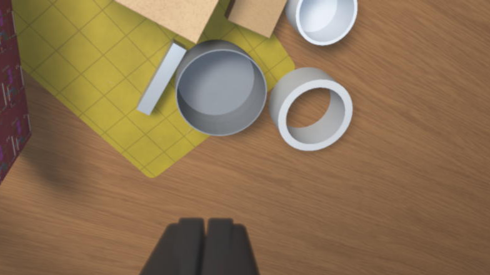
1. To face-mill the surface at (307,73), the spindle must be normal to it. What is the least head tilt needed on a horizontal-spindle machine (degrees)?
0
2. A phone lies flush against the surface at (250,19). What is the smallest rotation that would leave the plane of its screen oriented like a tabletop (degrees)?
0
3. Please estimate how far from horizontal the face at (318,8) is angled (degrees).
0
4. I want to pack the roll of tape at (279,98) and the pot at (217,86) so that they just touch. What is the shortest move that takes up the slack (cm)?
2.3
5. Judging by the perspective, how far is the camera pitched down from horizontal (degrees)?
60
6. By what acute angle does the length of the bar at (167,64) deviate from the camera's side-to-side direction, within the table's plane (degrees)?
57
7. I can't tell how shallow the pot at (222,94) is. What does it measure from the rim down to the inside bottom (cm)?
5.2
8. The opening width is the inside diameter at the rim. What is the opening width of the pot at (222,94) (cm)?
9.9
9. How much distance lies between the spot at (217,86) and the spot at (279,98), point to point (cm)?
7.7
